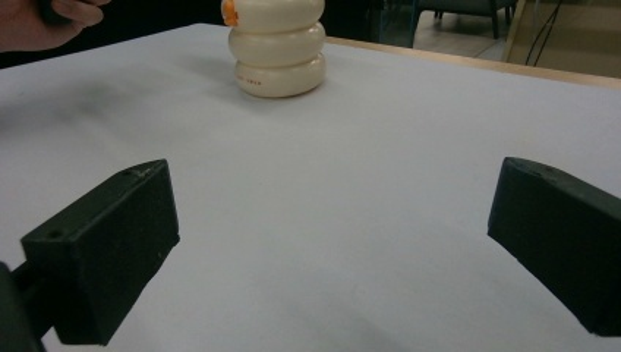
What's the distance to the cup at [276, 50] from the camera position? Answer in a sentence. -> Relative to the camera, the cup at [276, 50] sits at a depth of 30.4 cm.
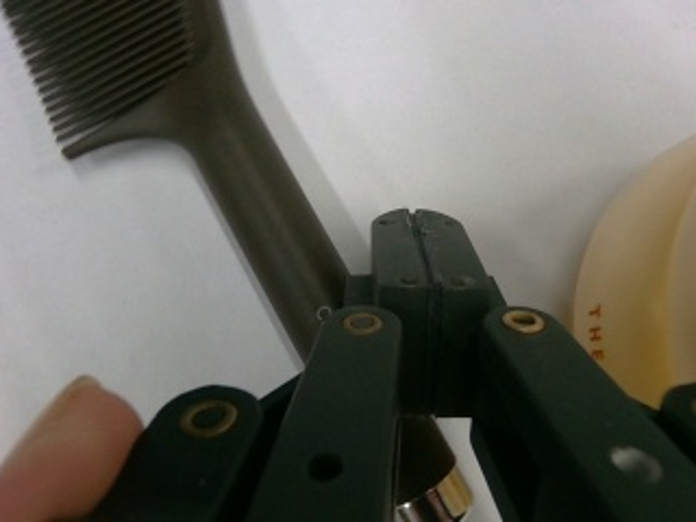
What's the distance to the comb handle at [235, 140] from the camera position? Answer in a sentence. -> Relative to the camera, the comb handle at [235, 140] sits at a depth of 11.2 cm.
